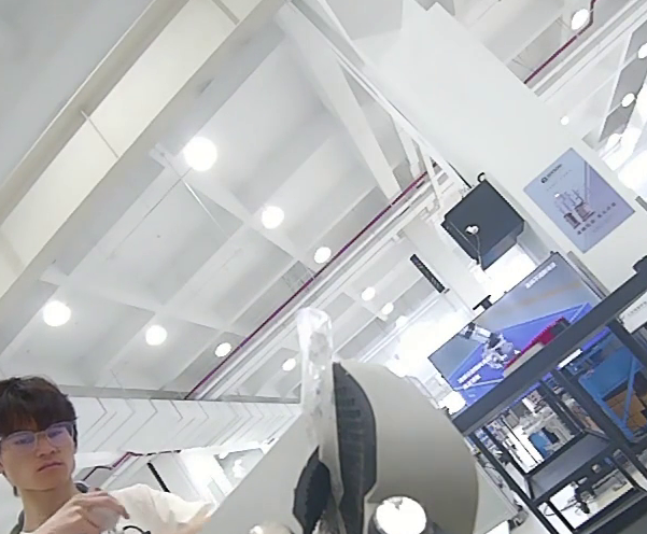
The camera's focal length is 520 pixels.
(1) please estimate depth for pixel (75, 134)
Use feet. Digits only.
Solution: 13.1
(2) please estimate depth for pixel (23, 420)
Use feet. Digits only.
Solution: 3.1
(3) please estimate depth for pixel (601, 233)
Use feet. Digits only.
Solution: 10.0
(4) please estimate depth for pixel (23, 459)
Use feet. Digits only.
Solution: 3.1
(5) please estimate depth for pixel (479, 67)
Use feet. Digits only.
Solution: 11.6
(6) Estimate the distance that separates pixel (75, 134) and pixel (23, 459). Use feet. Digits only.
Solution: 11.6
